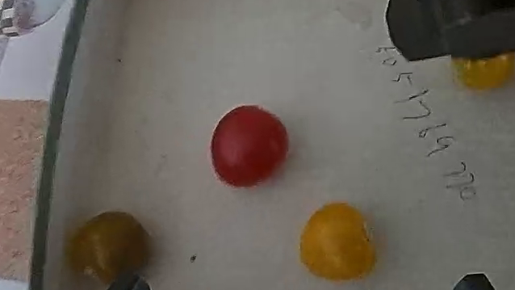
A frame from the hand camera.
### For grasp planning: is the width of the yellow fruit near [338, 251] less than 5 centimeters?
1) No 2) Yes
2

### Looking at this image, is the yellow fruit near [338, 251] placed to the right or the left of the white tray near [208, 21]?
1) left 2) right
2

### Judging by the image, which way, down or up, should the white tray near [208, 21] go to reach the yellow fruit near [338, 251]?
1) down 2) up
1

